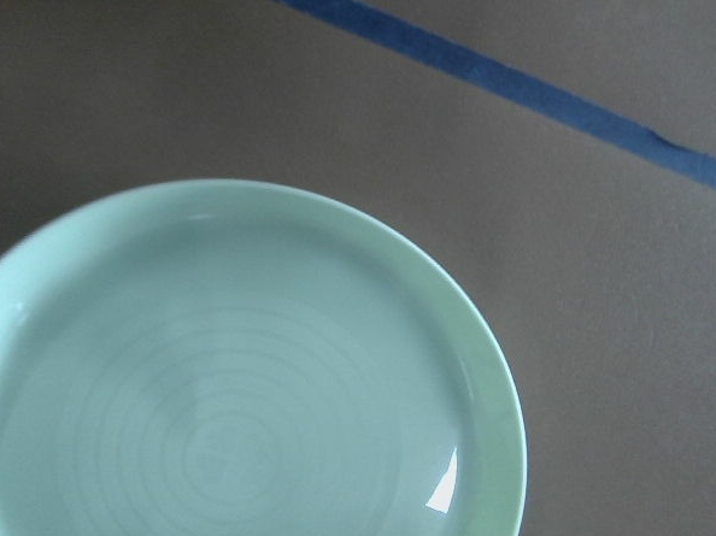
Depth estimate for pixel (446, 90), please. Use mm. ~195 mm
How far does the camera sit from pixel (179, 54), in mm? ~189 mm
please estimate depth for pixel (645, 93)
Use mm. ~200 mm
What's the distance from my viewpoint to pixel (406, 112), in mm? ~194 mm
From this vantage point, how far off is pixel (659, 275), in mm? ~205 mm
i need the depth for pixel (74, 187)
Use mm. ~191 mm
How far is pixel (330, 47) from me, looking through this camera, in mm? ~191 mm
